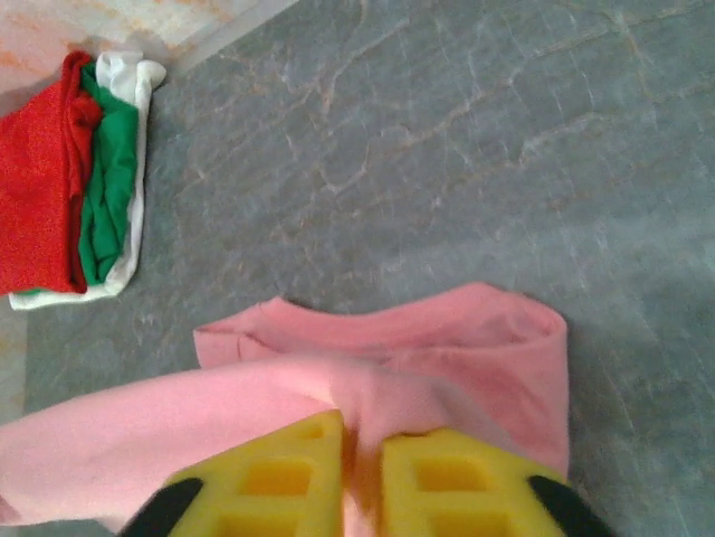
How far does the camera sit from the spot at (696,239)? 167 millimeters.
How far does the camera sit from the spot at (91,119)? 391 millimeters.
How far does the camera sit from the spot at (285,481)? 71 millimeters.
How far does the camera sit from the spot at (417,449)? 72 millimeters.
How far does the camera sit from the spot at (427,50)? 244 millimeters.
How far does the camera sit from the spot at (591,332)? 186 millimeters.
